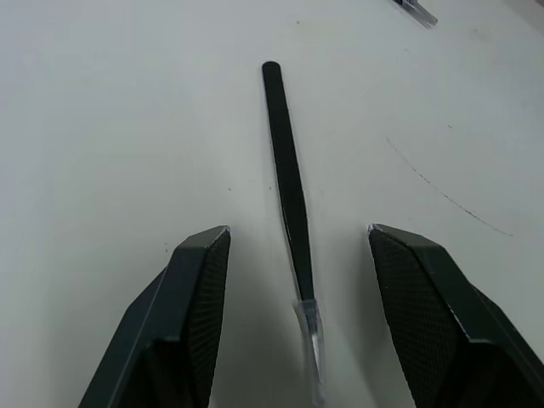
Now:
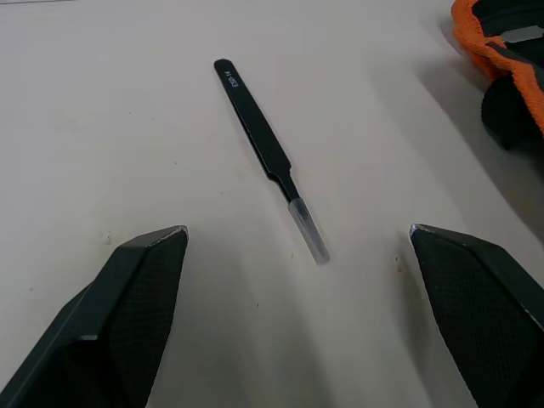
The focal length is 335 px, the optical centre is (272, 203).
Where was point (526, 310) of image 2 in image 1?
on the gripper
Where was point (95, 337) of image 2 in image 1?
on the gripper
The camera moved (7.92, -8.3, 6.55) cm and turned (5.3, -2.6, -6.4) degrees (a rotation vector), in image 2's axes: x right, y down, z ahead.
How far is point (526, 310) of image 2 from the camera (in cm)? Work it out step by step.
Same point in image 1: it moves with the camera, so can't triangulate
Estimated depth ≈ 5.8 cm
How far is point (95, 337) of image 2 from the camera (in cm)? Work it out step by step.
Same point in image 1: it moves with the camera, so can't triangulate
Estimated depth ≈ 5.5 cm
